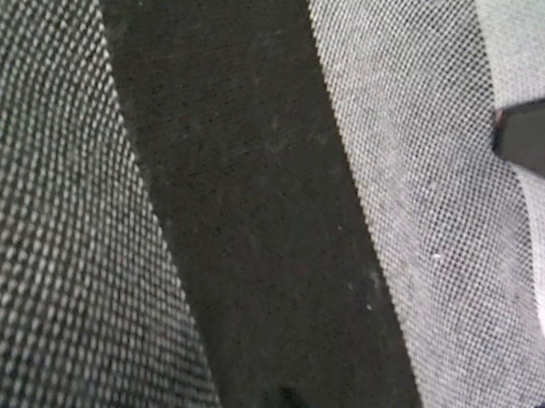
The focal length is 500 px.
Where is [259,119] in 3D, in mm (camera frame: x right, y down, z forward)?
(-4, -20, 131)

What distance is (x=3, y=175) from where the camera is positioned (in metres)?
0.07

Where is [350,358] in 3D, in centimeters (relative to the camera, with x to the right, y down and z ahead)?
(1.7, 3.7, 15.2)

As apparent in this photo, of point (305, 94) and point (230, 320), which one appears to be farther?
point (305, 94)

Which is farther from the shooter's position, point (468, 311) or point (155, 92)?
point (468, 311)

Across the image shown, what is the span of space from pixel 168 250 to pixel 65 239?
26 mm

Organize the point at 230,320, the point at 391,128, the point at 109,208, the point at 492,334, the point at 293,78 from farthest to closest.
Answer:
1. the point at 492,334
2. the point at 391,128
3. the point at 293,78
4. the point at 230,320
5. the point at 109,208

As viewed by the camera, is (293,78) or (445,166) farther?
(445,166)

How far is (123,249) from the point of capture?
90 mm

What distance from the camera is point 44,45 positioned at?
3.13 inches

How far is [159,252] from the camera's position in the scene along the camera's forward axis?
9.9 centimetres

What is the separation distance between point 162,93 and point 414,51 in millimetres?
103

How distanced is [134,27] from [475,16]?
0.14 meters

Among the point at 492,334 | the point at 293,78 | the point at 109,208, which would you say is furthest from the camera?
the point at 492,334

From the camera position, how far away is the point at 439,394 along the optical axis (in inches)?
7.30

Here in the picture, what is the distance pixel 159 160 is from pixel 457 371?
129 mm

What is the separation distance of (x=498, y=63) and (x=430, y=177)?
0.05 meters

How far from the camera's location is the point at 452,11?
190mm

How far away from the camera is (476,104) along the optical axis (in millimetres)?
201

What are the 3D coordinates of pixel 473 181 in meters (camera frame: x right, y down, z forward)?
(0.062, -0.009, 0.201)

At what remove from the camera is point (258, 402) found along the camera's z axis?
116mm

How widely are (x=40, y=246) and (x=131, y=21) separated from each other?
49 mm

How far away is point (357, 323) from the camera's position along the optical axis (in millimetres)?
156
